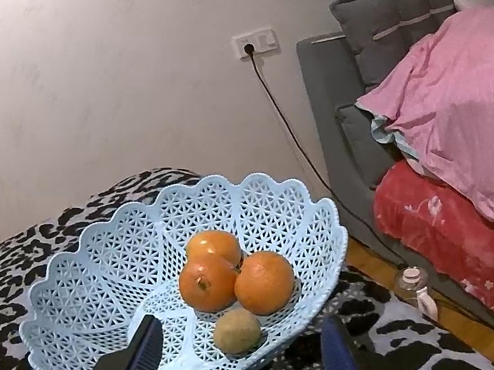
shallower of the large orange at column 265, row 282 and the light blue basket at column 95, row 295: the large orange
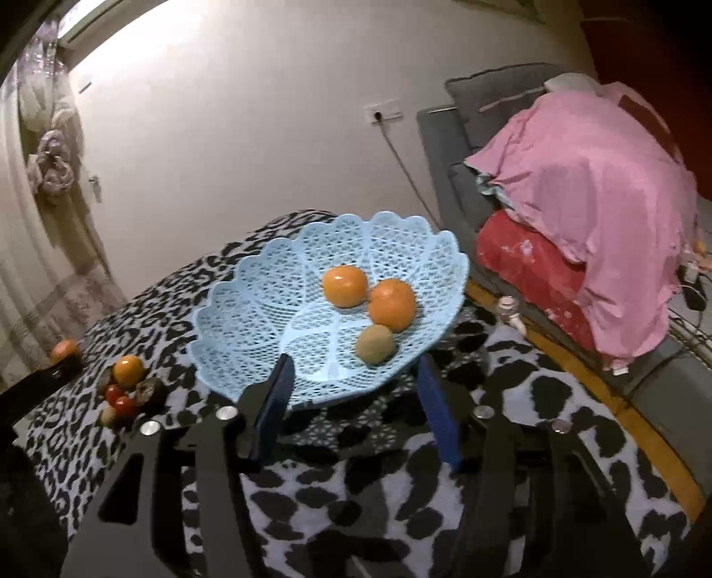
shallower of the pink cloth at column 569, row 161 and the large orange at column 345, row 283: the large orange
